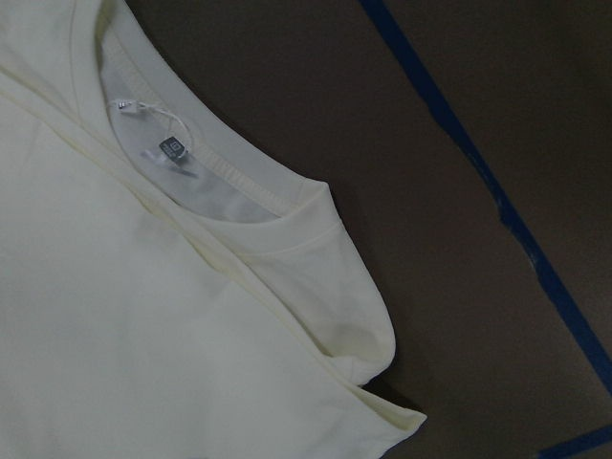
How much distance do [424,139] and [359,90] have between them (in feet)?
0.150

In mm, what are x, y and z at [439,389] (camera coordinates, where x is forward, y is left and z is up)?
(276, -83, -101)

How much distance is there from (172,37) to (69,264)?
17.4 cm

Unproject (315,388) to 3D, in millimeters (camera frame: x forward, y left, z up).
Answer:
(287, -5, -104)

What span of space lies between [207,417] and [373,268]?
0.163m

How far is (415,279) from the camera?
0.265 meters

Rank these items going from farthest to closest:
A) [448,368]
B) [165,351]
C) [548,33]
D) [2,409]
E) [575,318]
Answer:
[2,409], [165,351], [448,368], [575,318], [548,33]

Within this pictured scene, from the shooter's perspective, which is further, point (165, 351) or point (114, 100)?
point (165, 351)

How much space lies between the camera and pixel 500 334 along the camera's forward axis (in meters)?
0.260

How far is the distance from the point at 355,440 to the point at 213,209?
7.00 inches

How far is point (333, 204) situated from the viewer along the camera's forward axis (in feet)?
0.871

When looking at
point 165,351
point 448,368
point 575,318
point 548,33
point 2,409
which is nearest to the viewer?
point 548,33

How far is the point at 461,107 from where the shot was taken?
23.9 centimetres

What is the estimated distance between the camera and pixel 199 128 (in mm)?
275

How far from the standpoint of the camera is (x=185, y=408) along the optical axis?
0.318m

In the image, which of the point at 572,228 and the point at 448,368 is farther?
the point at 448,368

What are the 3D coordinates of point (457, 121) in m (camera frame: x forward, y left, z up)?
(0.241, -0.082, 0.058)

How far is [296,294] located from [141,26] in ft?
0.629

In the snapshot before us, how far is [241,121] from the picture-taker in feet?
0.883

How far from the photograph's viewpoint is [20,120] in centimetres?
29.8

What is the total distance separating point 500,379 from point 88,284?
0.281 metres

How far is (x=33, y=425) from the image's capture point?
0.360 meters

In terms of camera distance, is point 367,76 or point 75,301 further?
point 75,301
